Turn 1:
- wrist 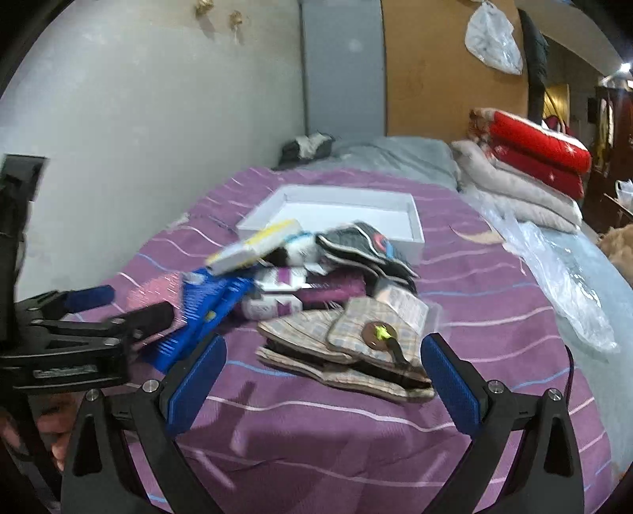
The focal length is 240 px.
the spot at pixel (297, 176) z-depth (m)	0.584
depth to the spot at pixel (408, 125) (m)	1.029
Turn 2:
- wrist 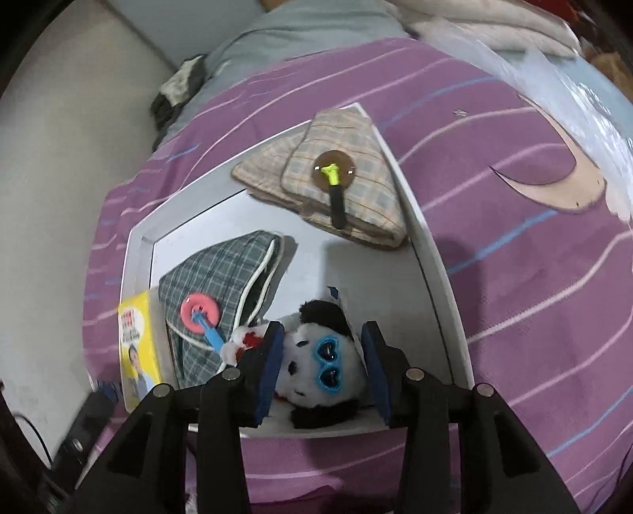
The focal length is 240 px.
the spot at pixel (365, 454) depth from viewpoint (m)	0.100
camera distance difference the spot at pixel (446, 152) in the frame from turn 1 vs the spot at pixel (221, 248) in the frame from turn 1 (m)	0.517
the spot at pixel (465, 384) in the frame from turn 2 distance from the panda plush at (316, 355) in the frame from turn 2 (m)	0.068
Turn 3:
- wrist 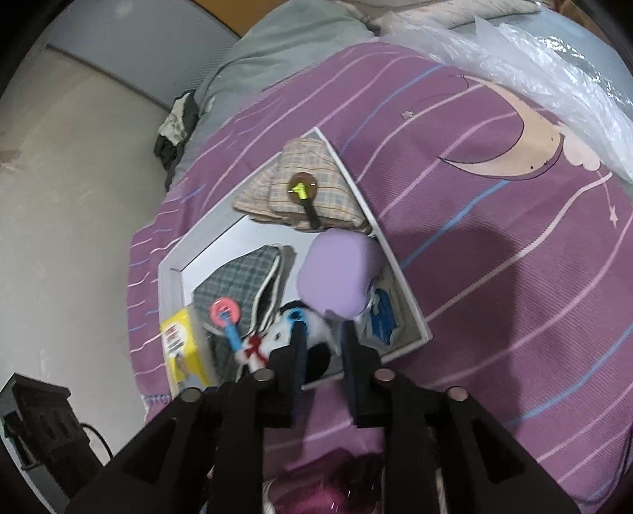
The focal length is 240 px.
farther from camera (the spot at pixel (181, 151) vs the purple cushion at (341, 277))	spot at pixel (181, 151)
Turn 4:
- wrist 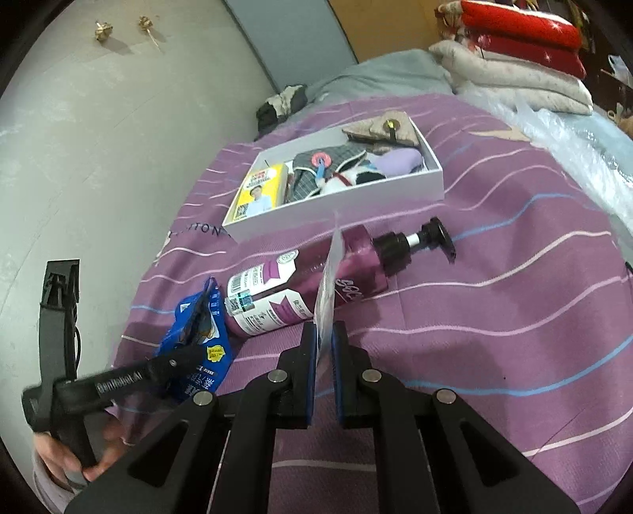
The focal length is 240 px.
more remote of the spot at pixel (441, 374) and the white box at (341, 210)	white box at (341, 210)
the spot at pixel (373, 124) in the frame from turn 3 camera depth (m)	0.181
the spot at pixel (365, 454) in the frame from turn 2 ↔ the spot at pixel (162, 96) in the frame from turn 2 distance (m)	0.917
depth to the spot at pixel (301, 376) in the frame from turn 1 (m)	0.169
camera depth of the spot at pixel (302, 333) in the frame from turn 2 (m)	0.115
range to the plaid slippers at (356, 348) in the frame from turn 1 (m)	0.156
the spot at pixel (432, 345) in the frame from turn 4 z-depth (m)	0.138
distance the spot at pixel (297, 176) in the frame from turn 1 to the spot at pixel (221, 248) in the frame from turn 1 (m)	0.322
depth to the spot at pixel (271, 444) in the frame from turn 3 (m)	0.158
